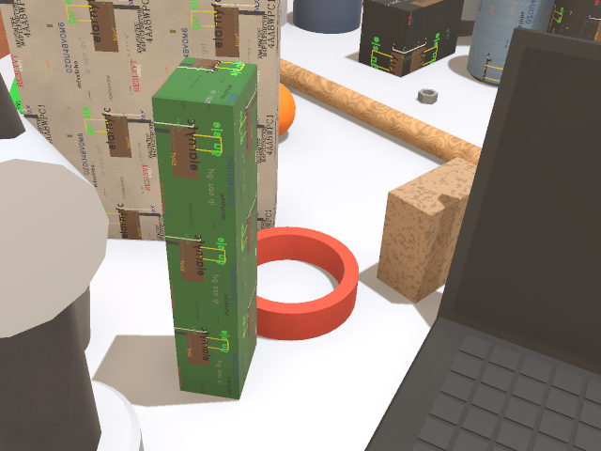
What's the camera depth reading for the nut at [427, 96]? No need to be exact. 74 cm
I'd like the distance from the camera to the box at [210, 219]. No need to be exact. 32 cm
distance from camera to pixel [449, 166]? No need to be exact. 48 cm
